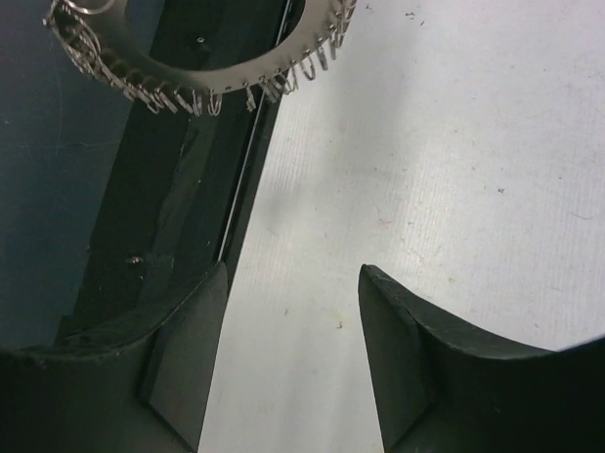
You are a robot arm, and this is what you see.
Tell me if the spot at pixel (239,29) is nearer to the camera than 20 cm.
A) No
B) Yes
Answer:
A
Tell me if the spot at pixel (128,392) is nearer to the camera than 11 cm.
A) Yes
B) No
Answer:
A
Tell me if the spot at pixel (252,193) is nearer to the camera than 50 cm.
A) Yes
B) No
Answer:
A
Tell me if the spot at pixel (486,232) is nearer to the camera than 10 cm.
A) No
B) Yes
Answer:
A
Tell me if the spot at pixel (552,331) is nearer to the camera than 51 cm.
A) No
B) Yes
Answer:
B
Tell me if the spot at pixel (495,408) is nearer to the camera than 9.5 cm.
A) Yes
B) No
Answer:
A
